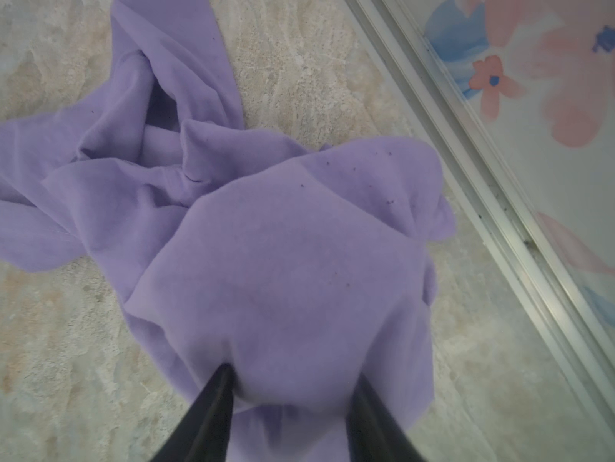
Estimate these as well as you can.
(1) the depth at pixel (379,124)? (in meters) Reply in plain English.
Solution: Roughly 0.203 m from the viewpoint.
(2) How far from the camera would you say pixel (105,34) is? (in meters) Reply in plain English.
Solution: 0.204 m or so.
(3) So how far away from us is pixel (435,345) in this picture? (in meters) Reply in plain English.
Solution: Maybe 0.198 m.
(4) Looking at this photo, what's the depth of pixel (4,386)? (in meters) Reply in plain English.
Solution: Around 0.193 m.
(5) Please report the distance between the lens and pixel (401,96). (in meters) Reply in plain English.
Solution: I'd say 0.209 m.
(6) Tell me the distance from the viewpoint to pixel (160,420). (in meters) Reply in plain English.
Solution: 0.194 m, roughly.
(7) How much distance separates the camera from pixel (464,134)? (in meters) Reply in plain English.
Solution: Close to 0.255 m.
